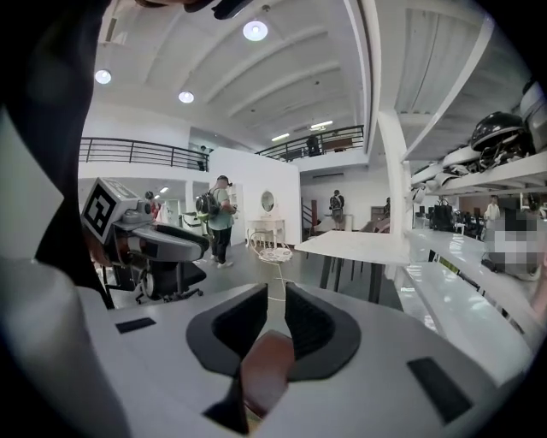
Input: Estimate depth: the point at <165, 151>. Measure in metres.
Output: About 3.432m
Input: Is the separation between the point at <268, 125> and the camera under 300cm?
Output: No
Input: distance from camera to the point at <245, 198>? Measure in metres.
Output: About 3.852m
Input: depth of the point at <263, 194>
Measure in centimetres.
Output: About 348.0cm
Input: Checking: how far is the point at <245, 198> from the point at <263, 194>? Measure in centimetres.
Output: About 69.2cm
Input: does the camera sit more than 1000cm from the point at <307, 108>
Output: No
